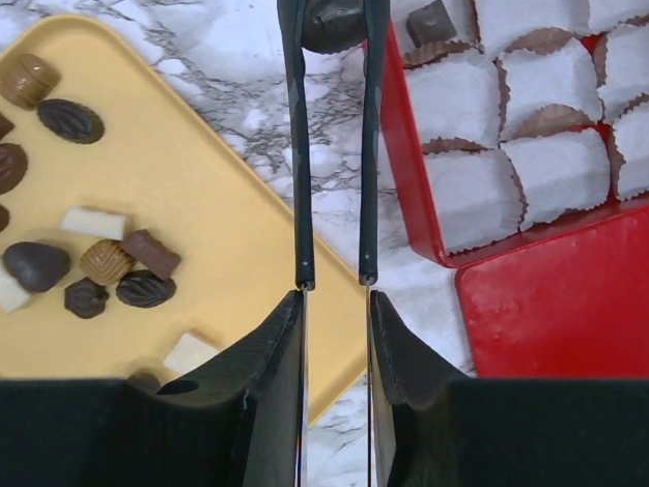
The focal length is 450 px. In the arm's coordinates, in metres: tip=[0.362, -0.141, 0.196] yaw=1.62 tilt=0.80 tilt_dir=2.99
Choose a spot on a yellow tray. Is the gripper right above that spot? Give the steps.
Yellow tray: pixel (162, 173)
Spot straight below the gripper: (296, 248)
Gap right in the image ≈ -0.089 m
Gap up in the image ≈ 0.052 m
Image right, in the arm's axes = (cos(yaw), sin(yaw)) = (cos(1.62), sin(1.62)) = (-0.049, 0.999)
Image up, in the arm's axes = (-sin(yaw), cos(yaw)) = (-0.999, -0.049)
Move = gap right × image right + gap up × image up = -0.089 × (-0.049, 0.999) + 0.052 × (-0.999, -0.049) = (-0.048, -0.091) m
Goal = tip + move = (0.362, -0.141) + (-0.048, -0.091) = (0.314, -0.232) m
Length of the move = √((-0.048)² + (-0.091)²) = 0.103 m
Lined up (within 0.02 m)? 0.103 ≥ 0.02, so no
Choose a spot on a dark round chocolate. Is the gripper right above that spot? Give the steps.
Dark round chocolate: pixel (36, 261)
Spot straight below the gripper: (296, 248)
Gap right in the image ≈ -0.159 m
Gap up in the image ≈ -0.002 m
Image right, in the arm's axes = (cos(yaw), sin(yaw)) = (cos(1.62), sin(1.62)) = (-0.049, 0.999)
Image up, in the arm's axes = (-sin(yaw), cos(yaw)) = (-0.999, -0.049)
Move = gap right × image right + gap up × image up = -0.159 × (-0.049, 0.999) + (-0.002) × (-0.999, -0.049) = (0.010, -0.159) m
Goal = tip + move = (0.362, -0.141) + (0.010, -0.159) = (0.372, -0.300) m
Length of the move = √(0.010² + (-0.159)²) = 0.159 m
Lined up (within 0.02 m)? 0.159 ≥ 0.02, so no
